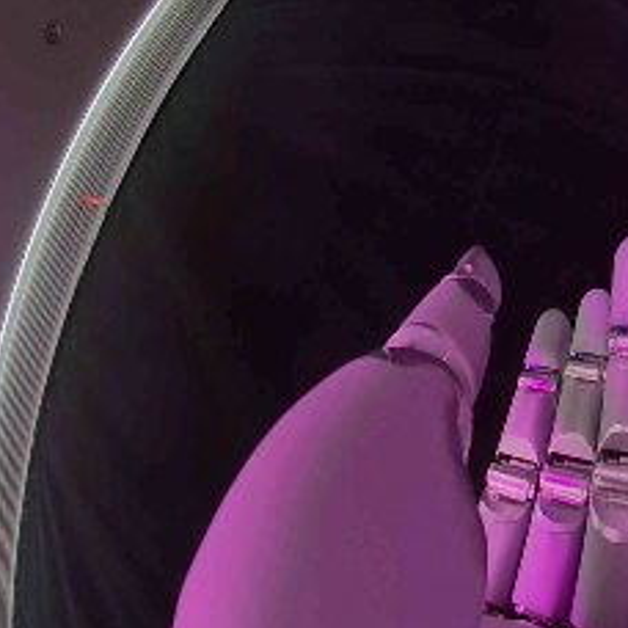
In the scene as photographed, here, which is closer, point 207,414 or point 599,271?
point 599,271

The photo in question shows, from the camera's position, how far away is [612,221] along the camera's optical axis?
19.12 inches

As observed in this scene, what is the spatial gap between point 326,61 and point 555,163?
24.16 inches

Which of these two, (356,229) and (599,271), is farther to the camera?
(356,229)

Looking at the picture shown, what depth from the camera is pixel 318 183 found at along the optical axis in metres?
0.785

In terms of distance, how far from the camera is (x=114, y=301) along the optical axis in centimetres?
102.3

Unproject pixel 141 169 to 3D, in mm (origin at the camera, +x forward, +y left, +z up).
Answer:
(1183, 571, 378)

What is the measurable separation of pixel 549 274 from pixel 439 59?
1.610ft

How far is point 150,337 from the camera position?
0.892 m

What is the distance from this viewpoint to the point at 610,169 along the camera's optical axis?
51.1 centimetres

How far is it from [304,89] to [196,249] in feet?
1.319

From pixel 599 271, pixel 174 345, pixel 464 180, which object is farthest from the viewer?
pixel 174 345

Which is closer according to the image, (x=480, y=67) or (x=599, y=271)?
(x=599, y=271)

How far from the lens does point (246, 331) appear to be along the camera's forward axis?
750mm

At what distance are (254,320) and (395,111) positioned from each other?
0.448 m

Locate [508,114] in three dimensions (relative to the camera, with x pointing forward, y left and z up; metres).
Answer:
(0.637, -0.352, 0.329)

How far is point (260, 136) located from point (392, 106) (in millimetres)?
337

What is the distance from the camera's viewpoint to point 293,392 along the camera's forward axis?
0.661 metres

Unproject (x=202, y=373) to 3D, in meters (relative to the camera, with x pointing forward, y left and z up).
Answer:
(0.775, 0.232, -0.090)

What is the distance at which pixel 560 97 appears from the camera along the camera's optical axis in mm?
597

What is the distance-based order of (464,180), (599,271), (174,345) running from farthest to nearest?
(174,345), (464,180), (599,271)

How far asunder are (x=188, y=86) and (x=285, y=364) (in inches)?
38.07

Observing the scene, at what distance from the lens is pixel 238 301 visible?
30.85 inches
